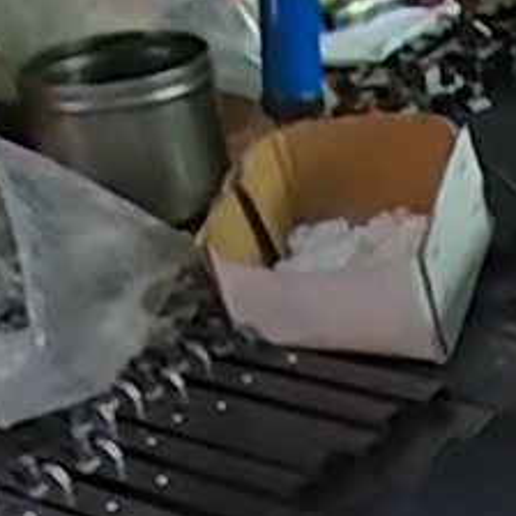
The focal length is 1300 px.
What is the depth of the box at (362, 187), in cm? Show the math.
Edges: (199, 237), (492, 237)
Actual size: about 17.0 cm
Size in pixels = 492 - 199 = 293 px
Distance from the camera = focal length * actual size / size in pixels = 1300 * 17.0 / 293 = 75.4 cm
